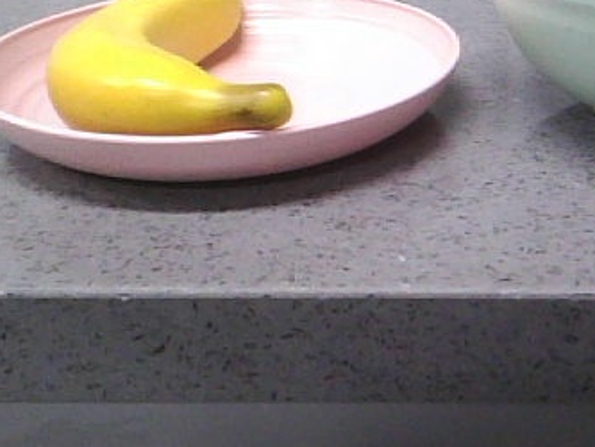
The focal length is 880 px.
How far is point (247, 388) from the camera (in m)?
0.26
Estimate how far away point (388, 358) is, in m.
0.26
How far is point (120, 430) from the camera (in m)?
0.29
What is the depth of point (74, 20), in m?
0.41
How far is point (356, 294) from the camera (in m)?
0.25
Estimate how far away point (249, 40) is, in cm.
45.0
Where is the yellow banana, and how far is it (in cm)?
(134, 67), 28.5 cm
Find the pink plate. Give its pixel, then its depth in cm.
(356, 63), 42.9 cm
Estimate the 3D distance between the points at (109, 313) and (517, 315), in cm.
11.8
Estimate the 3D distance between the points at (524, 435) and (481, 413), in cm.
1.7
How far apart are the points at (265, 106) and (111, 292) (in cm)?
7.2
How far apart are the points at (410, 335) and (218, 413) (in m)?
0.08
